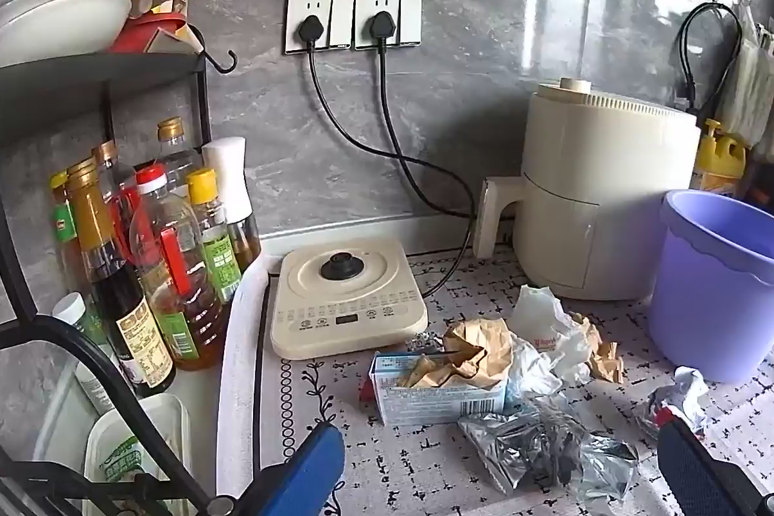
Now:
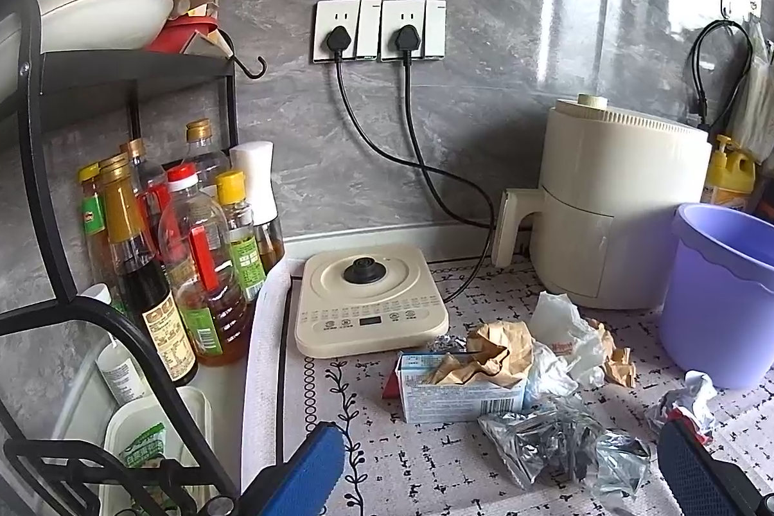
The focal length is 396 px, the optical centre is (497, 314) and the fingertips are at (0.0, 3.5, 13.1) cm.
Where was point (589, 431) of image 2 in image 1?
[571, 436]
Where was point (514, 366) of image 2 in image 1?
[493, 366]
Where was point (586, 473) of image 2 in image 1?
[570, 479]
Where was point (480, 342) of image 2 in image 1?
[456, 341]
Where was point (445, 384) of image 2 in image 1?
[421, 387]
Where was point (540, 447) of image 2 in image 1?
[523, 450]
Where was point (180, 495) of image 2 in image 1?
[156, 509]
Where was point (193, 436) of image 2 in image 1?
[161, 451]
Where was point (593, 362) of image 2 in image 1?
[577, 358]
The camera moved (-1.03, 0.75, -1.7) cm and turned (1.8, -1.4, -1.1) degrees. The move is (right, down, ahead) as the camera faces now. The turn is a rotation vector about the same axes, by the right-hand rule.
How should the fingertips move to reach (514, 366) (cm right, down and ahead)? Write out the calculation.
Match in image 1: (493, 366)
Lens distortion: small
Corrected for the turn = (493, 366) rotated by (-1.8, 1.4, 1.1) degrees = (502, 379)
Shift in y = 379 − 366 = 13 px
Pixels from centre = 379 − 314 = 65 px
Depth = (focal length × move down − pixels from centre × move ahead) ÷ shift = (396 × 0.75 − 65 × (-1.7)) ÷ 13 = (297 − (-110.5)) ÷ 13 = 407.5 ÷ 13 = 31.3 cm
Right of the camera = (x − centre x) × depth ÷ focal length = (514 − 497) × 31.3 ÷ 396 = 1.3 cm
Down from the camera = (y − centre y) × depth ÷ focal length = (366 − 314) × 31.3 ÷ 396 = 4.1 cm
From the fingertips = (right, down, depth) − fingertips = (1.3, 4.1, 31.3) − (0.0, 3.5, 13.1) = (1.3, 0.6, 18.2) cm
Between the fingers? no
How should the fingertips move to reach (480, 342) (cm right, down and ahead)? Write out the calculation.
Match in image 1: (456, 341)
Lens distortion: small
Corrected for the turn = (456, 341) rotated by (-1.8, 1.4, 1.1) degrees = (465, 353)
Shift in x = 465 − 480 = -15 px
Pixels from centre = 465 − 497 = -32 px
Depth = (focal length × move right − pixels from centre × move ahead) ÷ shift = (396 × (-1.03) − (-32) × (-1.7)) ÷ (-15) = (-407.88 − 54.4) ÷ (-15) = -462.28 ÷ (-15) = 30.8 cm
Right of the camera = (x − centre x) × depth ÷ focal length = (480 − 497) × 30.8 ÷ 396 = -1.3 cm
Down from the camera = (y − centre y) × depth ÷ focal length = (342 − 314) × 30.8 ÷ 396 = 2.2 cm
From the fingertips = (right, down, depth) − fingertips = (-1.3, 2.2, 30.8) − (0.0, 3.5, 13.1) = (-1.3, -1.3, 17.7) cm
Between the fingers? no
